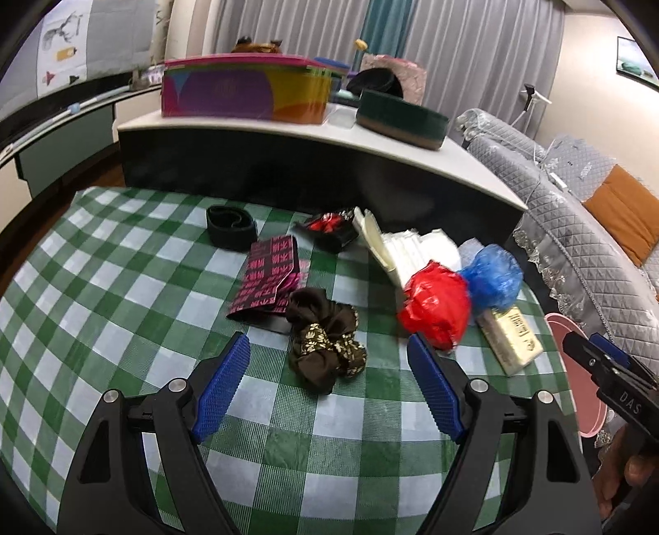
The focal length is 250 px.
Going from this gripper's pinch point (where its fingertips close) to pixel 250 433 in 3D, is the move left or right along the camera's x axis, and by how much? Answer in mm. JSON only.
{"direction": "left", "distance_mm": 48}

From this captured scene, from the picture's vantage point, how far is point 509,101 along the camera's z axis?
1.390m

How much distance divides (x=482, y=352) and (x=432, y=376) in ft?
0.525

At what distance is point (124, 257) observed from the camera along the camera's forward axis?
196 millimetres

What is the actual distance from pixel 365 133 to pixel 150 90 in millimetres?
1500

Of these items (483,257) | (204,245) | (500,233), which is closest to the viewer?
(483,257)

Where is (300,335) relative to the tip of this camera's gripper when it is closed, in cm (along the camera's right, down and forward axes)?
(-1.9, 0.9, 3.0)

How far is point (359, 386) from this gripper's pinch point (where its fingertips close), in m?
0.063

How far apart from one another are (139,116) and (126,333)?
1480mm

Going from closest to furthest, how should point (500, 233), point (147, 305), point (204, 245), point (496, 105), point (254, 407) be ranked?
point (254, 407) → point (147, 305) → point (204, 245) → point (500, 233) → point (496, 105)

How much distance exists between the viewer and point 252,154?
0.255m

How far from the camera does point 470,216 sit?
27.7cm

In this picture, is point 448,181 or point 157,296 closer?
point 157,296

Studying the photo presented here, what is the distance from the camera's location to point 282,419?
0.137m

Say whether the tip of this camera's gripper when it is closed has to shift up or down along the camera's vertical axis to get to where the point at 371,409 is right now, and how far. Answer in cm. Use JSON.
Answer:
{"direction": "down", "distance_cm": 6.1}

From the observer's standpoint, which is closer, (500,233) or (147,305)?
(147,305)

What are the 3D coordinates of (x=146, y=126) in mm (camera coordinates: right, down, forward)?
(-240, -186, 227)

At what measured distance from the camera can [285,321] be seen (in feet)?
0.628

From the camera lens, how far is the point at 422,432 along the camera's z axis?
0.143 metres

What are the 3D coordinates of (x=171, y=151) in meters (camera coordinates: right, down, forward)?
(-0.202, -0.149, 0.253)

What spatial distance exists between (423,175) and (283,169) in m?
0.155

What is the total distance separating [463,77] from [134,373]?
7.739ft

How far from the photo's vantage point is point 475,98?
4.840 feet

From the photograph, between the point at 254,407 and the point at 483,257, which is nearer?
the point at 254,407

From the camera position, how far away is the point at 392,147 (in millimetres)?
267

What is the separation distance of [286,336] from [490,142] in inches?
60.51

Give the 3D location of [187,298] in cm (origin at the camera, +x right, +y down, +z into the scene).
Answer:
(-11.8, 2.5, 18.5)
